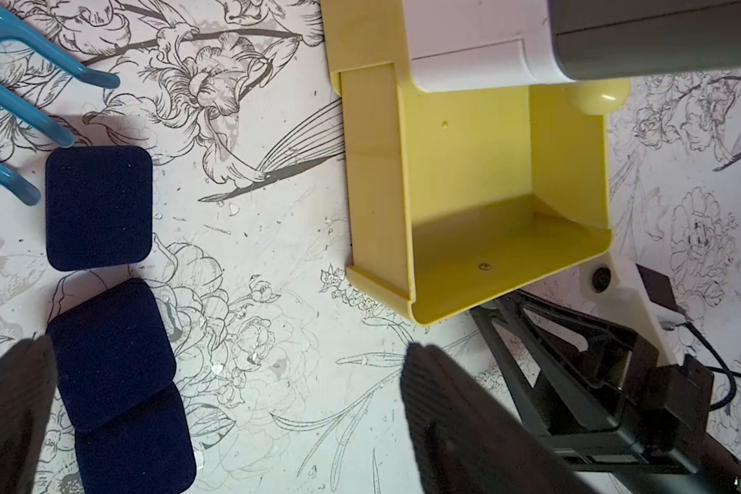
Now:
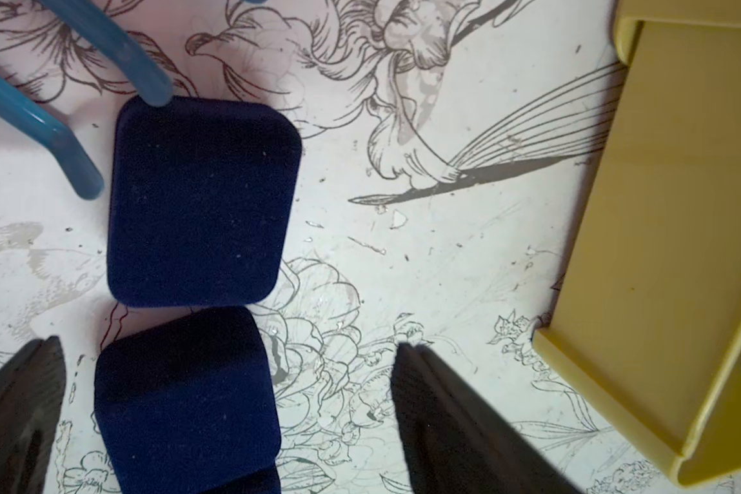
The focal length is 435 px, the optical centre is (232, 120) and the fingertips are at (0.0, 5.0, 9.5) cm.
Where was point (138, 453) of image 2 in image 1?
[77, 378]
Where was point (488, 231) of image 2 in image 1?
[295, 210]
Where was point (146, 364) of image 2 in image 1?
[77, 316]
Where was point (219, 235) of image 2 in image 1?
[111, 217]
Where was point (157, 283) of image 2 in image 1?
[76, 252]
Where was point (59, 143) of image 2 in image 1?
[11, 181]
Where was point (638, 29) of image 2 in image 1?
[339, 76]
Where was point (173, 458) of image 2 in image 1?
[103, 382]
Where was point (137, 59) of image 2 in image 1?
[54, 128]
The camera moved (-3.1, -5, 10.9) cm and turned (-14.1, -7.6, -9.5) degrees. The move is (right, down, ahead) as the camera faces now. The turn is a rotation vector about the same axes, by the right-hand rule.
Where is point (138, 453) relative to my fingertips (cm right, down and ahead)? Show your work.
Match in image 1: (77, 378)
Lens distortion: small
With the camera's turn undone = (77, 378) rotated by (14.1, 7.6, 9.5) degrees = (124, 223)
Disparity in y = 223 − 453 = -230 px
Pixels from centre = 223 − 120 = 103 px
Depth = (focal length × move down − pixels from centre × move ahead) / disparity = (435 × (-5) − 103 × 10.9) / (-230) = (-2175 − 1122.7) / (-230) = -3297.7 / (-230) = 14.3 cm
Right of the camera ≈ -3.1 cm
Down from the camera ≈ 10.3 cm
Offset = (right, down, depth) − fingertips = (-3.1, 10.3, 14.3) − (0.0, 5.0, 9.5) = (-3.1, 5.3, 4.8) cm
Would closing now pinch that exact spot? no
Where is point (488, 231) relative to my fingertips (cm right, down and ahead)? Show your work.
Match in image 1: (295, 210)
Lens distortion: small
With the camera's turn undone = (295, 210) rotated by (14.1, 7.6, 9.5) degrees = (346, 117)
Disparity in x = 346 − 488 = -142 px
Pixels from centre = 346 − 232 = 114 px
Depth = (focal length × move right − pixels from centre × move ahead) / disparity = (435 × (-3.1) − 114 × 10.9) / (-142) = (-1348.5 − 1242.6) / (-142) = -2591.1 / (-142) = 18.2 cm
Right of the camera ≈ 10.8 cm
Down from the camera ≈ 4.4 cm
Offset = (right, down, depth) − fingertips = (10.8, 4.4, 18.2) − (0.0, 5.0, 9.5) = (10.8, -0.6, 8.7) cm
Would closing now pinch that exact spot? no
